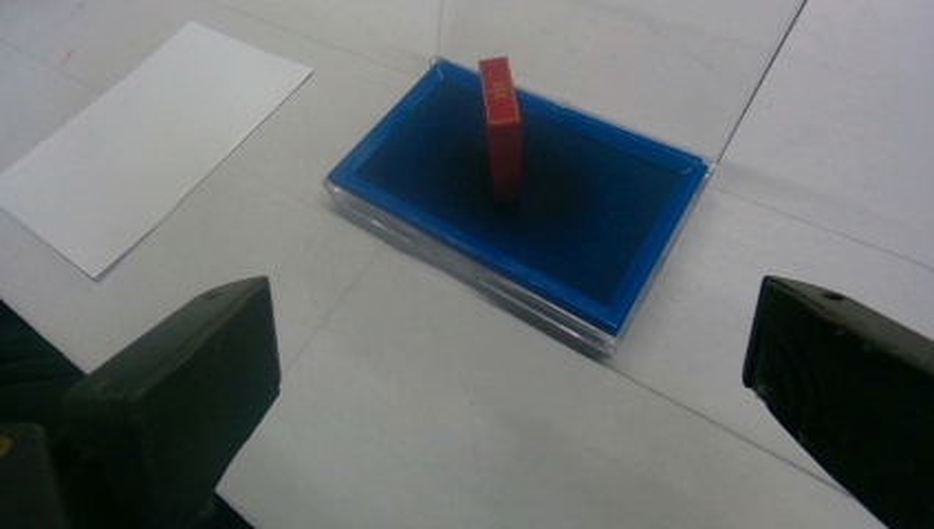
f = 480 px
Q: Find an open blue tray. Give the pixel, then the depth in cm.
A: (573, 250), 17.5 centimeters
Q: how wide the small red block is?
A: roughly 1.1 centimeters
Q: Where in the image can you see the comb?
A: not in this picture
